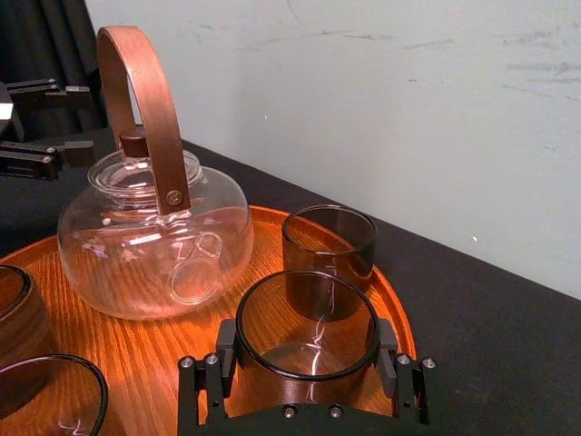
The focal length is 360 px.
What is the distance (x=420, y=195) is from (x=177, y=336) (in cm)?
26.0

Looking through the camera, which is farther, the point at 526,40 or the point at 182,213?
the point at 526,40

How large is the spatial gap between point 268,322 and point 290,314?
0.01 meters

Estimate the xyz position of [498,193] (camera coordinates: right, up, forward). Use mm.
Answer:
(177, 26, 304)

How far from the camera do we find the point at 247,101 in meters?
0.51

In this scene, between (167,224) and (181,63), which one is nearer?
(167,224)

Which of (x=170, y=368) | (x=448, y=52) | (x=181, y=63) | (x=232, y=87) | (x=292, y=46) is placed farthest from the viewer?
(x=181, y=63)

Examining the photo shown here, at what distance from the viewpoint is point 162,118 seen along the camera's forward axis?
19.9 cm

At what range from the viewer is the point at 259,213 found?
0.37 metres

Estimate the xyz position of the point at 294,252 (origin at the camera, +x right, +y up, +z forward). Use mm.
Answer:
(1, -20, 247)

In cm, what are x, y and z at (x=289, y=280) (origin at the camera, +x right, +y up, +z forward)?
(-0.2, -3.1, 19.3)

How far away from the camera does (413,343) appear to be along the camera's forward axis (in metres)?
0.22

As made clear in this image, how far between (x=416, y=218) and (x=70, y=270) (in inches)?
12.26

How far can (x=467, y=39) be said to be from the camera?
0.28 m

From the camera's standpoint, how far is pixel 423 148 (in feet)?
1.12

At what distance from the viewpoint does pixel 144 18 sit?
0.64m

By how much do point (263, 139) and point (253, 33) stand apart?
0.14m

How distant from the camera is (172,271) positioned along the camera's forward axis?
0.23 meters

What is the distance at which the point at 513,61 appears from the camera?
0.872 ft

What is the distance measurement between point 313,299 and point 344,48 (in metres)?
0.28

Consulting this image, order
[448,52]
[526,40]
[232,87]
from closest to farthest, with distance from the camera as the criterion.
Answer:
[526,40], [448,52], [232,87]

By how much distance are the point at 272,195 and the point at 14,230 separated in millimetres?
285
